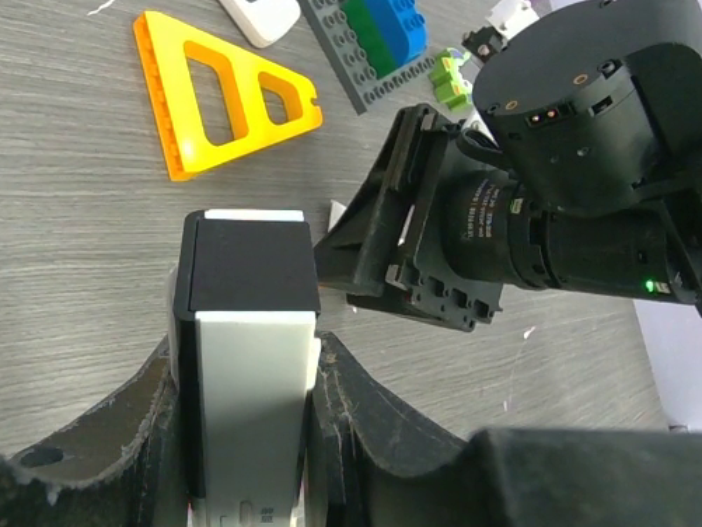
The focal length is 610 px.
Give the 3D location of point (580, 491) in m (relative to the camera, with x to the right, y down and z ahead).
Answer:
(0.013, 0.013, 0.035)

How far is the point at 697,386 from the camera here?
0.799 metres

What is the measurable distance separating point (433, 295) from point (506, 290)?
27.6cm

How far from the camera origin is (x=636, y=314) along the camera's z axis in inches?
31.58

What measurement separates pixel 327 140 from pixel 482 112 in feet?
0.766

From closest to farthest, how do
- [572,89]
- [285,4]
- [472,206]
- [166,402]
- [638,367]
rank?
1. [166,402]
2. [572,89]
3. [472,206]
4. [285,4]
5. [638,367]

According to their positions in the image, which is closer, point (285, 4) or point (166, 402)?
point (166, 402)

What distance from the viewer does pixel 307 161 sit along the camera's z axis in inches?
16.32

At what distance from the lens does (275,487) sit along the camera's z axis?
0.118 m

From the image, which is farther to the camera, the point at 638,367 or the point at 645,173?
the point at 638,367

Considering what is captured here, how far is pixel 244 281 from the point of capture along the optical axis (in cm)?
9.8

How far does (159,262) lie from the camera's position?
30.9 cm

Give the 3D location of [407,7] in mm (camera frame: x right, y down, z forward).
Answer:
(41, -193, 468)

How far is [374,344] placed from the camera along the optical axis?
0.420 metres

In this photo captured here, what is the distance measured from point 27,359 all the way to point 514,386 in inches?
16.17

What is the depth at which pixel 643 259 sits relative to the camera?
243mm

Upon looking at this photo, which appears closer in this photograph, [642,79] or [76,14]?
[642,79]

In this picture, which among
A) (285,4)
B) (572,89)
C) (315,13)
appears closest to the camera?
(572,89)

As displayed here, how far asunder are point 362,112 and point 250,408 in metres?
0.394

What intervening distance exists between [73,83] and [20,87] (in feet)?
0.095

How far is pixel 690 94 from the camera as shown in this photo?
0.196 m

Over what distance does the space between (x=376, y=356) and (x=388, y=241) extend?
125 millimetres

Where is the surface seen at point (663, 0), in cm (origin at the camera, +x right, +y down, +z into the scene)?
(9.4, -8.0, 19.9)
